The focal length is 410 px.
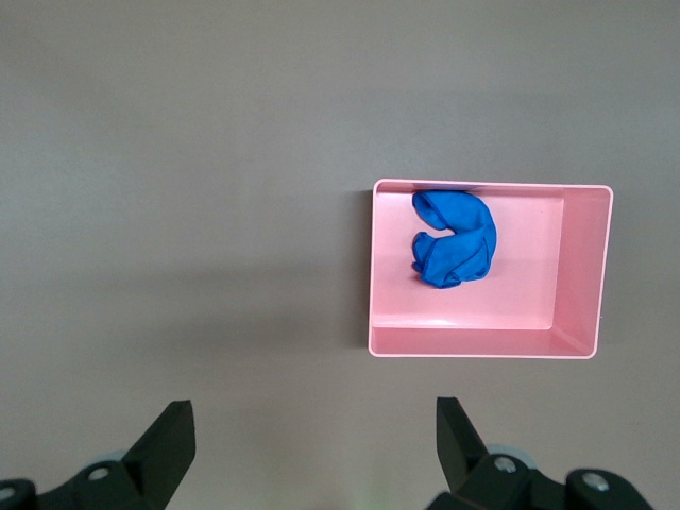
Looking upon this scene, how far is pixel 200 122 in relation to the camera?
62.5 centimetres

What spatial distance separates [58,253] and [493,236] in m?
0.68

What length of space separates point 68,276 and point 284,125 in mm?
421

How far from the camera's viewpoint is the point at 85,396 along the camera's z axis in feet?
2.24

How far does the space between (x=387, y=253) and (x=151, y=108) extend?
0.42 meters

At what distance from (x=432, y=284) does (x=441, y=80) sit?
31.0cm

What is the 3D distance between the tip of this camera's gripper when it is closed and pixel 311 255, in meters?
0.50

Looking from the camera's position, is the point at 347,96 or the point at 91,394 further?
the point at 91,394

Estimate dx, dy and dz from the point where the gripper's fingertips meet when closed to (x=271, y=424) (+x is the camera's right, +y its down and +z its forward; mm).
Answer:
(-109, 224, 530)

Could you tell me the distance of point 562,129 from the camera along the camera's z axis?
63.5cm

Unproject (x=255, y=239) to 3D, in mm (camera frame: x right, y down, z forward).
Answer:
(-137, -27, 650)

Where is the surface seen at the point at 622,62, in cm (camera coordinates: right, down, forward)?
(42.7, -29.8, 62.3)

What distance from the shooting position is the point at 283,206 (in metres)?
0.64

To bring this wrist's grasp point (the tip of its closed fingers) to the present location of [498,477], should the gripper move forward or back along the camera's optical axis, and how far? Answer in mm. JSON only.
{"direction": "back", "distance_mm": 64}

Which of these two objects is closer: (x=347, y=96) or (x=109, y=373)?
(x=347, y=96)

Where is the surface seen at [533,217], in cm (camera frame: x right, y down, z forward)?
(30.5, -6.3, 65.3)

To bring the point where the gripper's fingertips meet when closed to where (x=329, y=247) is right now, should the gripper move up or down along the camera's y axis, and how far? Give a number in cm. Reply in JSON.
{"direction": "up", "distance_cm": 7.5}

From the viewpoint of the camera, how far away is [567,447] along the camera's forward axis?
70.9 centimetres

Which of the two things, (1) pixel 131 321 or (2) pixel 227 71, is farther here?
(1) pixel 131 321

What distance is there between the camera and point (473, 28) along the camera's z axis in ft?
2.01

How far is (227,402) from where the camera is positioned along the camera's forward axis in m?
0.69

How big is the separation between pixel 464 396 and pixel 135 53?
75.3 cm

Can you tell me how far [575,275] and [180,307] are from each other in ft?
2.04

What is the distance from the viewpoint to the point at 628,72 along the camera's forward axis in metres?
0.62

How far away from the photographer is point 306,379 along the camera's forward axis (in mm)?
683
